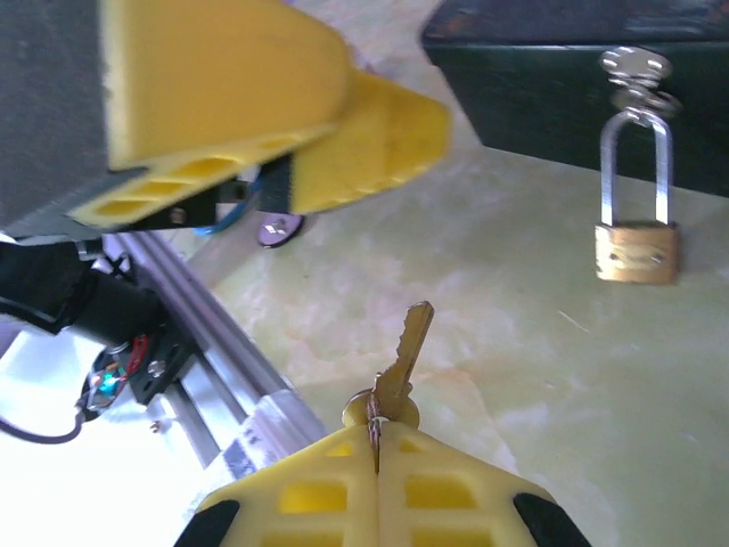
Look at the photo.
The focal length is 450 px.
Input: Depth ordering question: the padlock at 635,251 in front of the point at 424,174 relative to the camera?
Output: yes
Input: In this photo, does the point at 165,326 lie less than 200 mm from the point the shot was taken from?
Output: no
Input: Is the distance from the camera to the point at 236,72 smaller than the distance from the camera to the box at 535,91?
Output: yes
